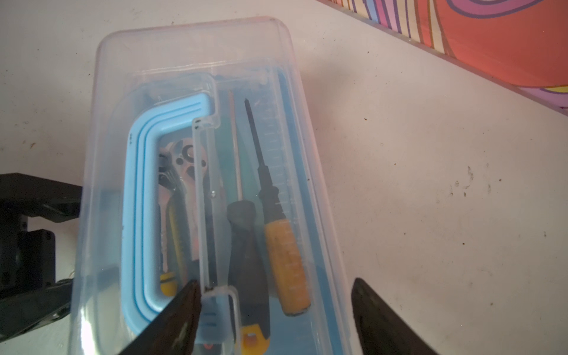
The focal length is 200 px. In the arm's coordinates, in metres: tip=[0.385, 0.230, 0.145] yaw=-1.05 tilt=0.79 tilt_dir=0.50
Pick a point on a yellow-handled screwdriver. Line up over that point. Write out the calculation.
Yellow-handled screwdriver: pixel (285, 256)
Going straight down, the gripper lands at: (269, 279)
Gap right in the image ~ 0.011 m
Gap up in the image ~ 0.012 m
Image right, in the arm's axes = (cos(yaw), sin(yaw)) = (cos(-1.05), sin(-1.05)) = (0.498, -0.867)
Image up, in the arm's axes = (-sin(yaw), cos(yaw)) = (0.867, 0.498)
Move = gap right * image right + gap up * image up = 0.011 * (0.498, -0.867) + 0.012 * (0.867, 0.498) = (0.016, -0.004) m
Goal = tip + move = (0.385, 0.230) + (0.016, -0.004) = (0.401, 0.226) m
Distance to move = sqrt(0.016**2 + (-0.004)**2) = 0.016 m
Lined up already (within 0.02 m)? 0.016 < 0.02, so yes
